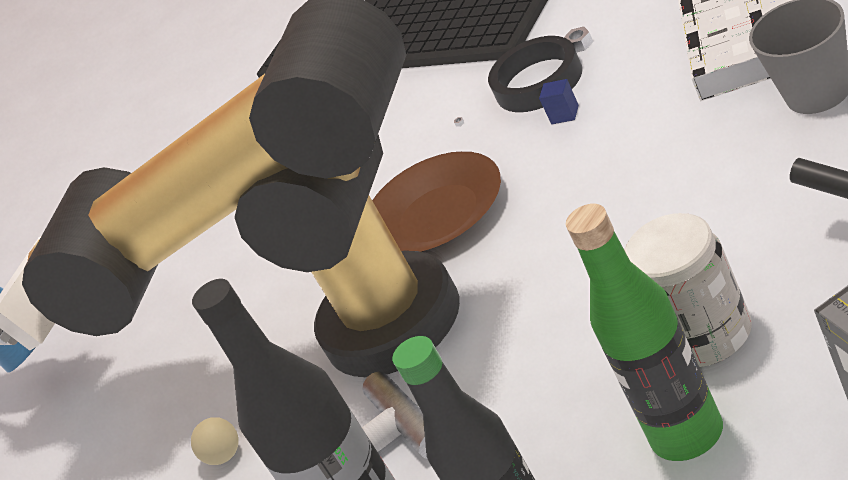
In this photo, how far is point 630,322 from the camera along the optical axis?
46.64 inches

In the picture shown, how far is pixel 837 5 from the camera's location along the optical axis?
1.489 metres

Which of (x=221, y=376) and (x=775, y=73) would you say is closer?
(x=775, y=73)

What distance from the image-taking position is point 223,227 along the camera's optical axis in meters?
1.786

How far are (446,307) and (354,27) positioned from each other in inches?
11.48

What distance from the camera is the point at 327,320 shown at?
1.527 metres

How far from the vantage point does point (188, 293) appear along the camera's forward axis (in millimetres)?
1719

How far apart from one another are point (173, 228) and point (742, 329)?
0.486 metres

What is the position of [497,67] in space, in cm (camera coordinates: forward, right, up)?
(175.2, 7.8, 18.3)

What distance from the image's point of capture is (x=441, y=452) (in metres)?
1.158

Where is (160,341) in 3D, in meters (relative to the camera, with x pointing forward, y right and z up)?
(1.676, -0.268, -0.103)

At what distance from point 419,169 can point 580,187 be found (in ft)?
0.614

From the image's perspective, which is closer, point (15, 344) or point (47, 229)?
point (47, 229)

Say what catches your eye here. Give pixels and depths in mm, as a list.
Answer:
- nut (579, 38): 1748 mm

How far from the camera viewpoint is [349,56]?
130.7cm

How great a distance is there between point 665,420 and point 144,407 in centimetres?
58.2

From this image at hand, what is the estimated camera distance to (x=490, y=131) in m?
1.712

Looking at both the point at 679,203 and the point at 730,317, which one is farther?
the point at 679,203
